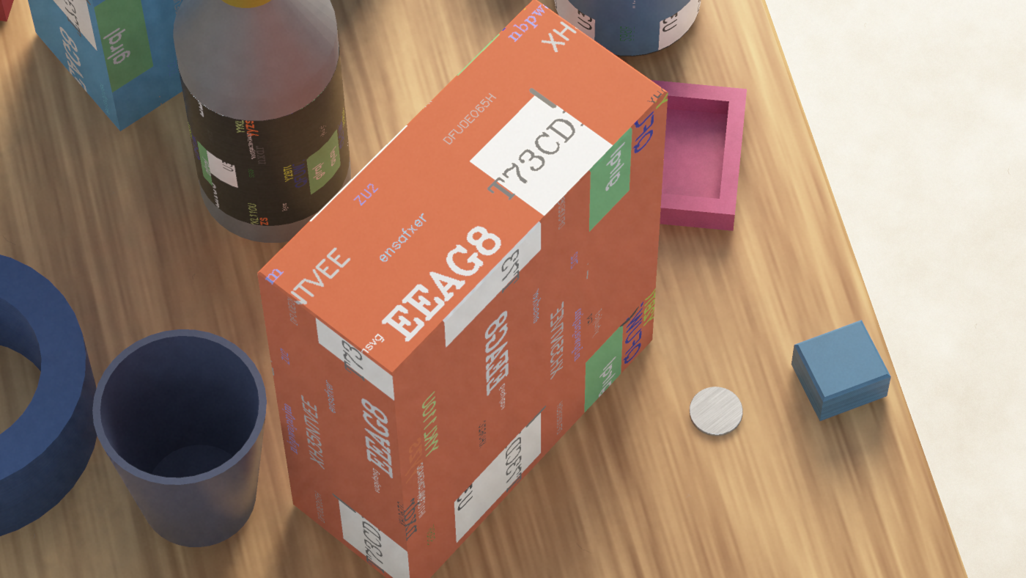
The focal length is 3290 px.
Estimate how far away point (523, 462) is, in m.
1.353
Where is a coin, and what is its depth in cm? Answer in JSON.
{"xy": [716, 411], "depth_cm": 137.9}
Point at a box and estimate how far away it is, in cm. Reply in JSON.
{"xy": [468, 293], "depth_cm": 118.3}
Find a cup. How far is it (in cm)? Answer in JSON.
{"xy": [184, 432], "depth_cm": 136.2}
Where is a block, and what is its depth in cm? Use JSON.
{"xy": [840, 370], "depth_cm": 136.7}
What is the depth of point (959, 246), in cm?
222.4
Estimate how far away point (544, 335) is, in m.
1.277
